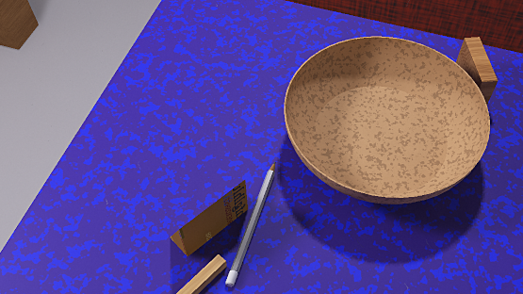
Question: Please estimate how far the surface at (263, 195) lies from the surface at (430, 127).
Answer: roughly 0.171 m

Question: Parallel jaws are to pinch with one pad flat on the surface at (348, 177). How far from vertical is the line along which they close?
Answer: roughly 1°

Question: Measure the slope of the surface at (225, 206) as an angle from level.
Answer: roughly 90°

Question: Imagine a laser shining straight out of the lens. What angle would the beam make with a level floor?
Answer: roughly 55°

